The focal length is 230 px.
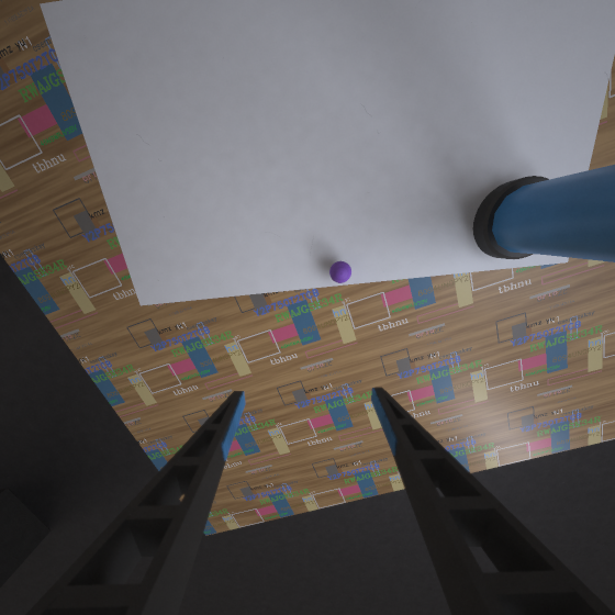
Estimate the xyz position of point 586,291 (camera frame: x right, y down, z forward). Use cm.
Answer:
(37.3, -2.1, 30.2)

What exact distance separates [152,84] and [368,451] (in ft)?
1.88

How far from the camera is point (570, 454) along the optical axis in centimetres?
144.4

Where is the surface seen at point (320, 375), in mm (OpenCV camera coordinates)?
(19, 102, 344)

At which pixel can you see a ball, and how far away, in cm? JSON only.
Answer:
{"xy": [340, 271], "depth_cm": 27.1}

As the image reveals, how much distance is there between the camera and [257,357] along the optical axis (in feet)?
1.10

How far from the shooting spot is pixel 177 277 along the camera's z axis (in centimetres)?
30.2

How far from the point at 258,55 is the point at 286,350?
33.9 cm

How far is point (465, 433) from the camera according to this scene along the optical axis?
0.37 m

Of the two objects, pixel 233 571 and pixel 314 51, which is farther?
pixel 233 571

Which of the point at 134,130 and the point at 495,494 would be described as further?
the point at 495,494

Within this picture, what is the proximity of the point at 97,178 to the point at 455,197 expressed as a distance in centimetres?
42.6

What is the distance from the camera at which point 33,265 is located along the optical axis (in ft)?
0.98

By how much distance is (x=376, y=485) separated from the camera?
1.345ft

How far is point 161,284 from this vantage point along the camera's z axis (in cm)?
30.5

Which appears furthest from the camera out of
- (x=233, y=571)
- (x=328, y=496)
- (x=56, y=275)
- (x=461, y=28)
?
(x=233, y=571)

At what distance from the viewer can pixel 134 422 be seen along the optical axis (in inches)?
14.69

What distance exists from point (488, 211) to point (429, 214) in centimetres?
5.9
